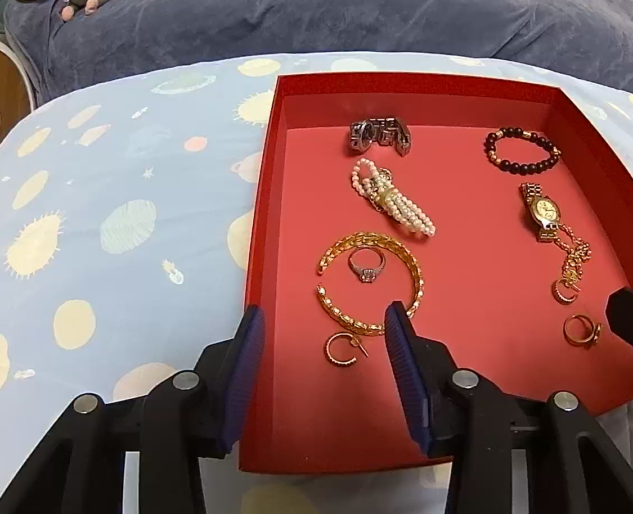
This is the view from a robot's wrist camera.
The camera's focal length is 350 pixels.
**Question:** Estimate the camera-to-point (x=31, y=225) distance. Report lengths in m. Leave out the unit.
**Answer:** 0.227

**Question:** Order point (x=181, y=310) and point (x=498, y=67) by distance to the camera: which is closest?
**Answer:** point (x=181, y=310)

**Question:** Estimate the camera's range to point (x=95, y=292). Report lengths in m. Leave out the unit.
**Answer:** 0.191

